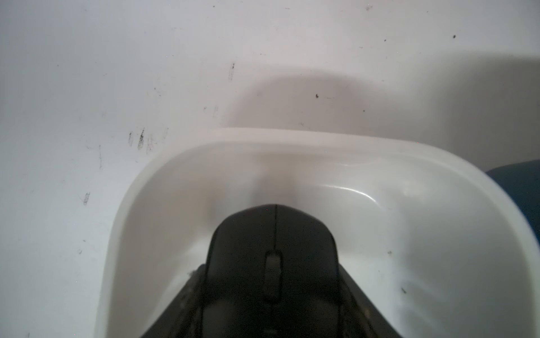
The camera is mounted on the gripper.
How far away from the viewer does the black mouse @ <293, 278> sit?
About 0.071 m.
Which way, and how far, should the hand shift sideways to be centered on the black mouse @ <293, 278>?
Right by 0.009 m.
